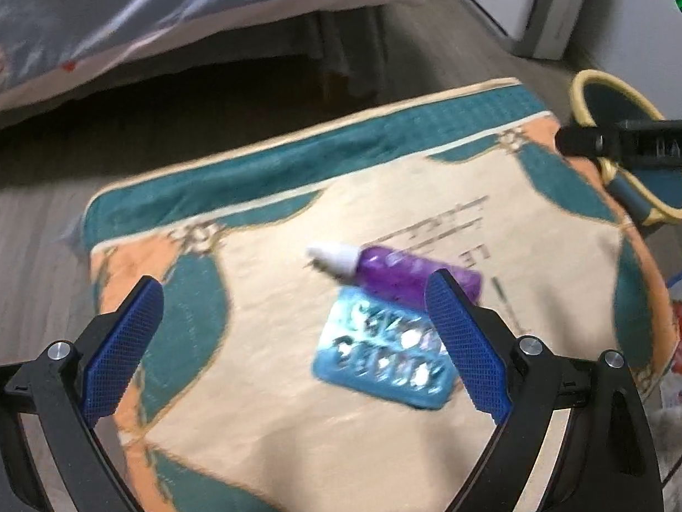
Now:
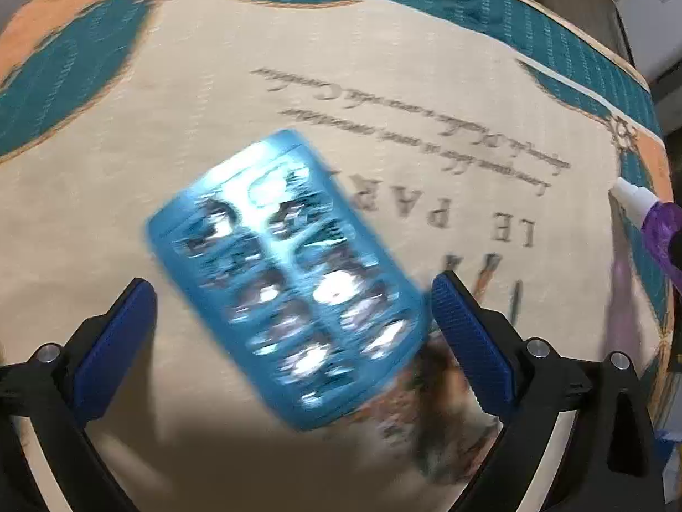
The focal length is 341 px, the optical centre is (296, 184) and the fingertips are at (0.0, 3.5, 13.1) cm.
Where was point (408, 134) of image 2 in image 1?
[396, 251]
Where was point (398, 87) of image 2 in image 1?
[376, 229]
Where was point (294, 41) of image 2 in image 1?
[312, 236]
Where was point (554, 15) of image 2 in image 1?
[429, 97]
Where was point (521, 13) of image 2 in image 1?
[411, 119]
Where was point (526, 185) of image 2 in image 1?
[468, 228]
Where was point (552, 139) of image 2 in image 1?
[469, 189]
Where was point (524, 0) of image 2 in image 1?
[407, 106]
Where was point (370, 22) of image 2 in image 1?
[340, 198]
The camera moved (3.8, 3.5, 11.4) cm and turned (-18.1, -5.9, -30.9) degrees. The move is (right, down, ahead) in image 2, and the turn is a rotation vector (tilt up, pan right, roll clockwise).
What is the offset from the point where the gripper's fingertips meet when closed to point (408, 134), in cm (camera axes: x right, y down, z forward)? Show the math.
Match in image 1: (396, 251)
Lens distortion: too large to triangulate
Estimated depth ~ 13.9 cm
Right of the camera ~ 4.8 cm
Down from the camera ~ -2.1 cm
Offset = (right, down, depth) - fingertips = (4.8, -2.1, 13.9) - (0.0, 3.5, 13.1) = (4.8, -5.6, 0.8) cm
Between the fingers? no
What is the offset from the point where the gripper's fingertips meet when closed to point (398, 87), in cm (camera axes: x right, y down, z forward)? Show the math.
Match in image 1: (376, 229)
Lens distortion: too large to triangulate
Estimated depth ~ 14.5 cm
Right of the camera ~ 4.6 cm
Down from the camera ~ -4.3 cm
Offset = (right, down, depth) - fingertips = (4.6, -4.3, 14.5) - (0.0, 3.5, 13.1) = (4.6, -7.8, 1.4) cm
Between the fingers? no
